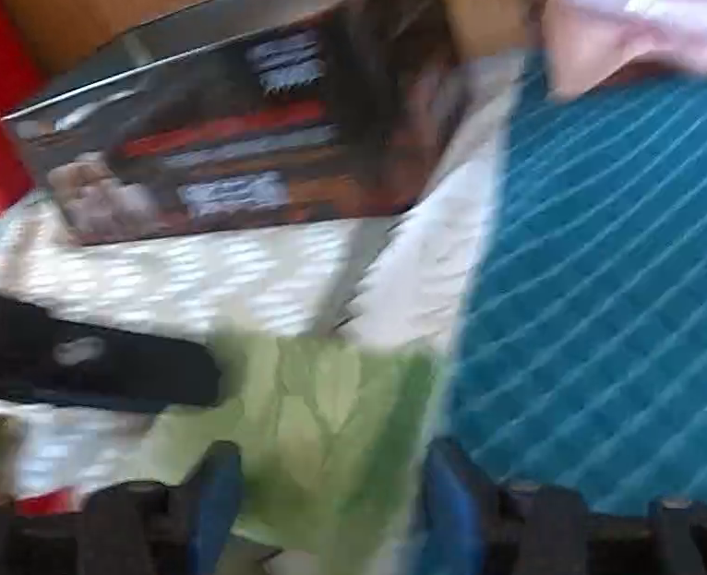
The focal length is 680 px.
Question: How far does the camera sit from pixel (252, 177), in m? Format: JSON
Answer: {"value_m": 0.275}

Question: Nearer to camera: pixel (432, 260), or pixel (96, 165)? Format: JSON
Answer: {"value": "pixel (432, 260)"}

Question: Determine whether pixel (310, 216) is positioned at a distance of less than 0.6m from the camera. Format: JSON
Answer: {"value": true}

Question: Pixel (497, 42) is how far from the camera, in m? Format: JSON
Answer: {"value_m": 0.376}

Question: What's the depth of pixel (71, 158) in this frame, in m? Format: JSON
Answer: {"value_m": 0.308}

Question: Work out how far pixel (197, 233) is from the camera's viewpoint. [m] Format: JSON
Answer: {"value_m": 0.306}

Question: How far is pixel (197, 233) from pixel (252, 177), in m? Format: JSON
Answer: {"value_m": 0.047}

